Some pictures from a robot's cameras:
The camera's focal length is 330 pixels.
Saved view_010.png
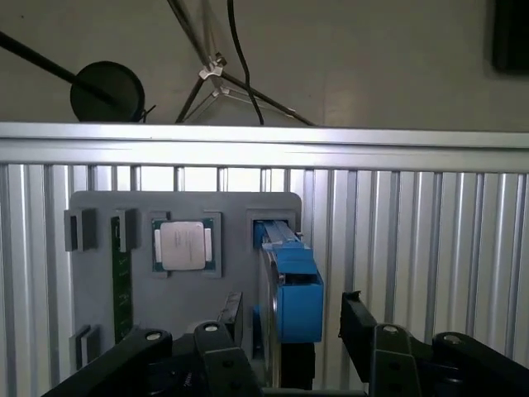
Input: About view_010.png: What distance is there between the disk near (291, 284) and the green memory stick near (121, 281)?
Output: About 19.4 cm.
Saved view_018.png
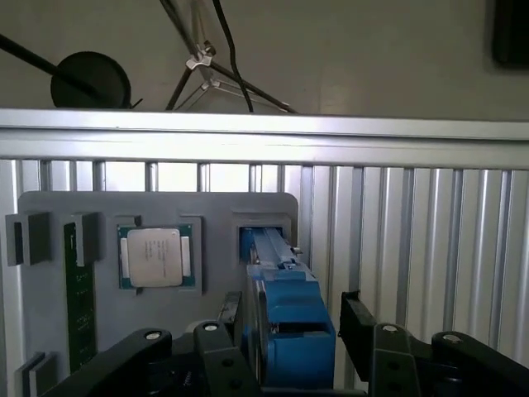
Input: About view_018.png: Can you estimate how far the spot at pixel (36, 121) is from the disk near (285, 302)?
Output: ~23.5 cm
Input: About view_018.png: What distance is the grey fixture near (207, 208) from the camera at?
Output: Estimated at 24.3 cm.
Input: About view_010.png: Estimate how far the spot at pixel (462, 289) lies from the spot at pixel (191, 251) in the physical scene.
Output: Roughly 25.3 cm in a straight line.
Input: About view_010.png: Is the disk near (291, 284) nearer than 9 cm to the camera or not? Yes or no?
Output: No
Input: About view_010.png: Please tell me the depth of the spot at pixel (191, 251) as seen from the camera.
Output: Estimated at 27.9 cm.
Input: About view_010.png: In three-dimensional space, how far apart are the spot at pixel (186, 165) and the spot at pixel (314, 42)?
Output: Close to 95.0 cm.
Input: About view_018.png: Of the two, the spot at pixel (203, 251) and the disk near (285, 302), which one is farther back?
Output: The spot at pixel (203, 251), I'd say.
